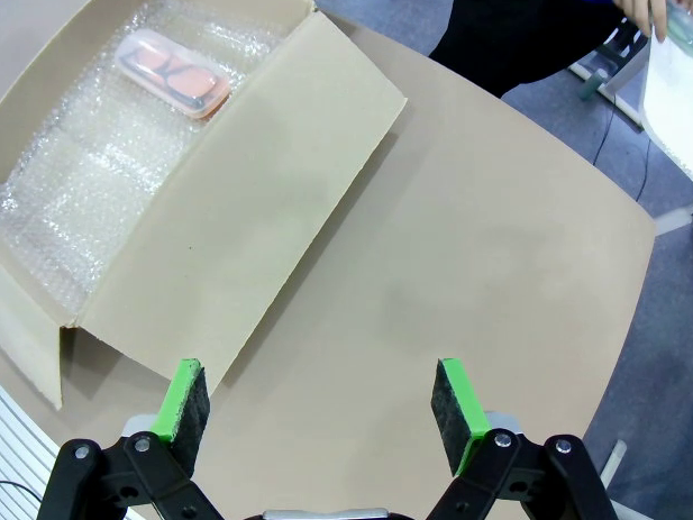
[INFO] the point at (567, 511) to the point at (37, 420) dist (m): 0.484
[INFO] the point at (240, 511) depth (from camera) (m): 0.330
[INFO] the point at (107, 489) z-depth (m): 0.083
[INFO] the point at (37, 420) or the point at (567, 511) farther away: point at (37, 420)
